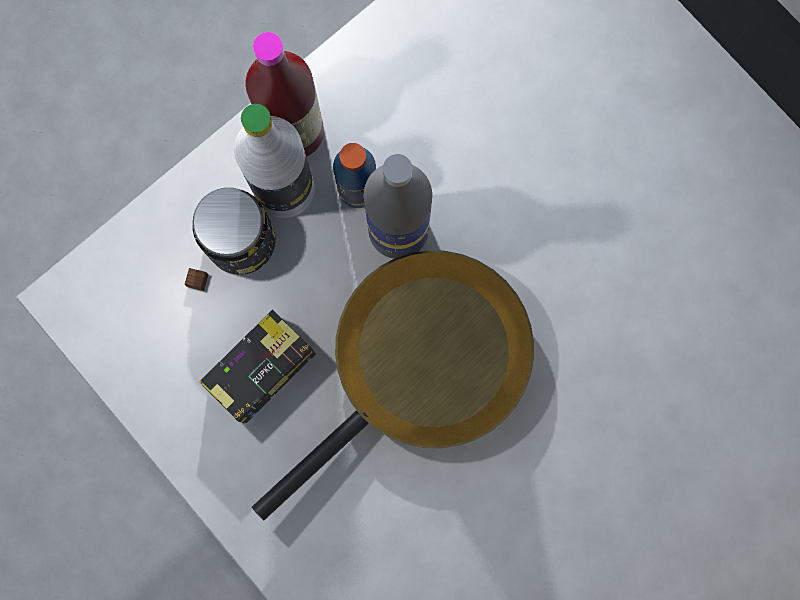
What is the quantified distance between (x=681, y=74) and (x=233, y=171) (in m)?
0.587

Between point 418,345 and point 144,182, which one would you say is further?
point 144,182

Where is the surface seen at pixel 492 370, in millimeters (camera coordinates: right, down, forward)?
(114, 87, 1454)

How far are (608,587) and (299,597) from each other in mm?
373

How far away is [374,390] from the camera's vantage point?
1.451m

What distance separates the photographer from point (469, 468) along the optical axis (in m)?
1.441

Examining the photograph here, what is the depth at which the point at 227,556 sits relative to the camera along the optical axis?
2.229m

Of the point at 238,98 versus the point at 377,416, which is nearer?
the point at 377,416

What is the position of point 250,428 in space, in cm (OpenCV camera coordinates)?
(-18.4, 15.8, 144.8)

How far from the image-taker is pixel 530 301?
1.471 metres

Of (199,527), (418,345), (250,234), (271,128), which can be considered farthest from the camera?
(199,527)

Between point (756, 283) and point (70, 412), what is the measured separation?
53.66 inches

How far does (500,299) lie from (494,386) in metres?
0.107

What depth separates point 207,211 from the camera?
1367 mm

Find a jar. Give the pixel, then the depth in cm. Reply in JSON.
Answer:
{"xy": [234, 230], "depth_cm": 136.4}

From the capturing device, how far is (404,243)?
138.2 cm

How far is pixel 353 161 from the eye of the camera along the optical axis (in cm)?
133.5

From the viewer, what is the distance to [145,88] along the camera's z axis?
7.752 ft
